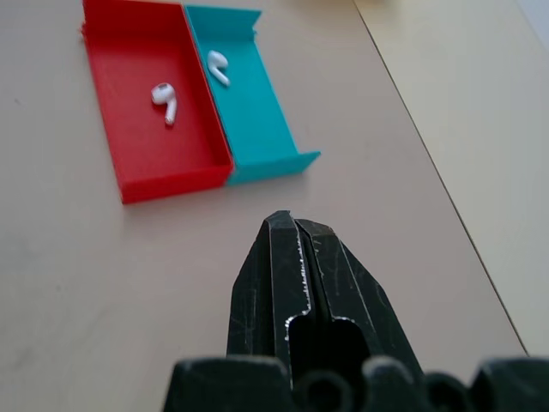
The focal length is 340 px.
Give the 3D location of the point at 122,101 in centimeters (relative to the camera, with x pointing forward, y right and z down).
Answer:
(25.2, -11.0, -7.7)

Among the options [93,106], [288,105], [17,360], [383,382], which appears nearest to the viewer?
[383,382]

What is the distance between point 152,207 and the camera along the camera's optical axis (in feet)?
0.759

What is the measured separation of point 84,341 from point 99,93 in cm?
17.1

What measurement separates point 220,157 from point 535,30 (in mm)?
645

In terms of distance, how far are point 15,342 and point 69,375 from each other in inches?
1.32

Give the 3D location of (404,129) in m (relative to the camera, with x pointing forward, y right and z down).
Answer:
(0.360, 0.143, -0.081)

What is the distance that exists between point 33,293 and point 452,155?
0.394m

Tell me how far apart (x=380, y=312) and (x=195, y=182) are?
183 mm

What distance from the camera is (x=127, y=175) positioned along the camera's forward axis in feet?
0.758

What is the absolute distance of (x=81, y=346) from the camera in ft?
0.618

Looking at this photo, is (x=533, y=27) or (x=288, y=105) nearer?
(x=288, y=105)

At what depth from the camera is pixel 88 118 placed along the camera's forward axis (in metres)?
0.240

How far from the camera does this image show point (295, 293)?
0.202 ft

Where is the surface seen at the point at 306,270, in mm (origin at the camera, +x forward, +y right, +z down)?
(66, 7, 13)

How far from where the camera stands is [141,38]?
0.268 meters

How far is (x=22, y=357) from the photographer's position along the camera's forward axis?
0.585ft

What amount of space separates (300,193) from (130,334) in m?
0.157

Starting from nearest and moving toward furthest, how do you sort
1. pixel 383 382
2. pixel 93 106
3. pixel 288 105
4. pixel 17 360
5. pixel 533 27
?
1. pixel 383 382
2. pixel 17 360
3. pixel 93 106
4. pixel 288 105
5. pixel 533 27

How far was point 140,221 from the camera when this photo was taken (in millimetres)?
225

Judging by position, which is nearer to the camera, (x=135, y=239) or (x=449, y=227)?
(x=135, y=239)

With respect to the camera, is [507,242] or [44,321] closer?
[44,321]

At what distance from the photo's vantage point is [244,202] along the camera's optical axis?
0.256m
